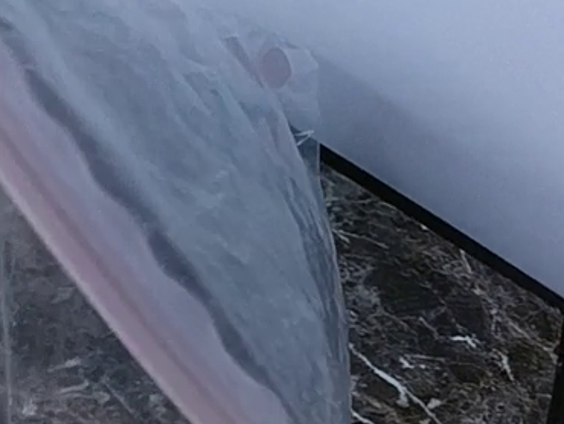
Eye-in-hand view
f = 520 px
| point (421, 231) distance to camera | 19 in |
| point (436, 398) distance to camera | 16 in |
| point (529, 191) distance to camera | 18 in |
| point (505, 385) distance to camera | 17 in |
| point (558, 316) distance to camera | 19 in |
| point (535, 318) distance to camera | 19 in |
